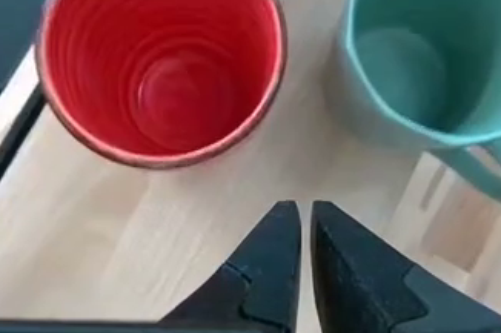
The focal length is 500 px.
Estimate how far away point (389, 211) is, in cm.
27.5
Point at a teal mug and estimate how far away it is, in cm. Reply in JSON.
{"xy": [457, 39], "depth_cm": 25.4}
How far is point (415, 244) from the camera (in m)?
0.317
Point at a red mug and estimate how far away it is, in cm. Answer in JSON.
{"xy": [160, 45], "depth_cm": 23.6}
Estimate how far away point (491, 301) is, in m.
0.314
